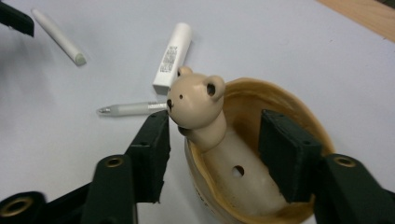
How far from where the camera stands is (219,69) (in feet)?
0.740

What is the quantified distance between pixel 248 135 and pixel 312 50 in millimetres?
143

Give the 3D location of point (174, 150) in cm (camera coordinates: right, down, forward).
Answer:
(-2.0, 3.5, 18.1)

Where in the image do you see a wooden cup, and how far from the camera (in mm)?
(283,99), 114 mm

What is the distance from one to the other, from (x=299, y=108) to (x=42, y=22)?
339mm

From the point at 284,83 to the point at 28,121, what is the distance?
0.879 feet

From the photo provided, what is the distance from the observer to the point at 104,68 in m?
0.239

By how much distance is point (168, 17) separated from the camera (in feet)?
0.920

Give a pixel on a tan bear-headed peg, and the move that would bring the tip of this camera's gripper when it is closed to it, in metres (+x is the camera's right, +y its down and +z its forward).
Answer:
(196,99), offset (-0.009, -0.012, -0.028)

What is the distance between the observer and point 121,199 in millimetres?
51

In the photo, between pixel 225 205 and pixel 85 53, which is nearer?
pixel 225 205

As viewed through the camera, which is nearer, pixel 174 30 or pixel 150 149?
pixel 150 149

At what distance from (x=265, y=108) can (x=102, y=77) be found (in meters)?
0.188

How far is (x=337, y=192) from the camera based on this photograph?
0.179ft

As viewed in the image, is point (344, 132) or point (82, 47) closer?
point (344, 132)

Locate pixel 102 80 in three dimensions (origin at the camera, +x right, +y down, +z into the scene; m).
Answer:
(-0.108, -0.035, 0.229)

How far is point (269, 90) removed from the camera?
116mm

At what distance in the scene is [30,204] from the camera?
5.5cm

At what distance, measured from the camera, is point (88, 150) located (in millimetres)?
186
